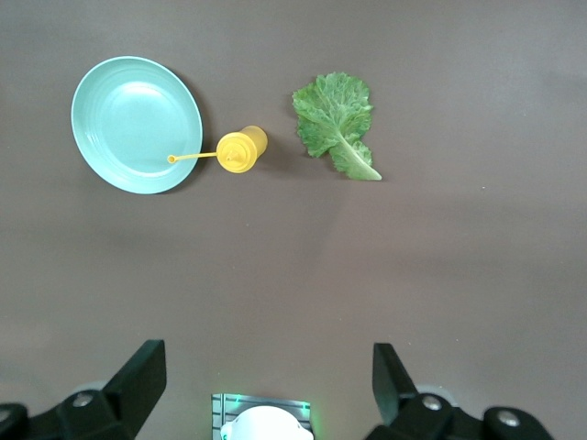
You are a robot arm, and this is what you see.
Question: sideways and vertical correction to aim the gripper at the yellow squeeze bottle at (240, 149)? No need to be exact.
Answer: 49 millimeters to the left / 113 millimeters up

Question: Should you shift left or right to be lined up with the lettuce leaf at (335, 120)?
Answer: right

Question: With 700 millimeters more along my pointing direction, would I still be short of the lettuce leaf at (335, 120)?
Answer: no

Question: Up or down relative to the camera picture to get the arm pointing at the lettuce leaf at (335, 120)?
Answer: up

